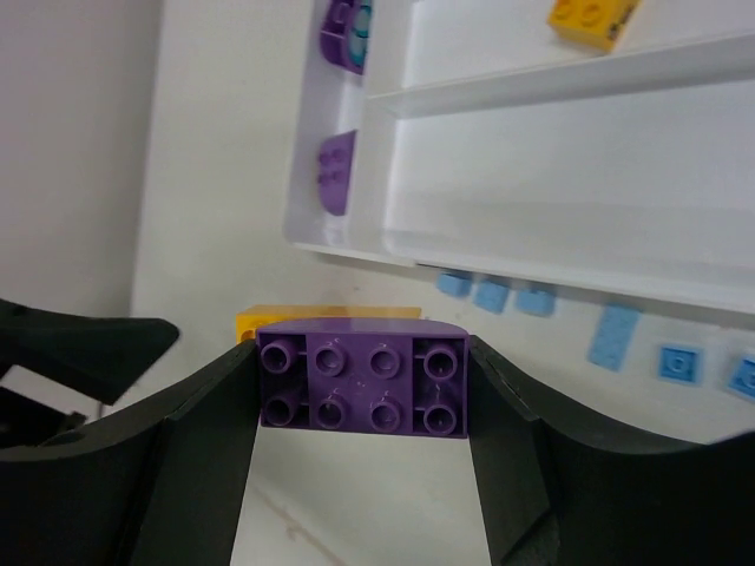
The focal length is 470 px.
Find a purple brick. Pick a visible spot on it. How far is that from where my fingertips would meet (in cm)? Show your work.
Where the fingertips would meet: at (363, 346), depth ~ 14.9 cm
Purple brick: at (336, 150), depth ~ 33.9 cm
Ahead = object depth - fingertip depth = 33.9 - 14.9 = 19.0 cm
Right of the fingertips ~ -2.6 cm
Down from the fingertips ~ -11.8 cm
Distance = sqrt(ahead**2 + right**2 + down**2) = sqrt(19.0**2 + (-2.6)**2 + (-11.8)**2) = 22.5 cm
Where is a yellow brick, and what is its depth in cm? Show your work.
Position in the image: (593, 22)
Opposite edges: (551, 25), (624, 25)
Size in the image = 624 - 551 = 73 px
Actual size ~ 3.3 cm
Distance = focal length * actual size / size in the image = 470 * 3.3 / 73 = 21.2 cm
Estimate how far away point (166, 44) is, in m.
0.623
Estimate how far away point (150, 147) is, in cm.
64.9
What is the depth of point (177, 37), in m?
0.602
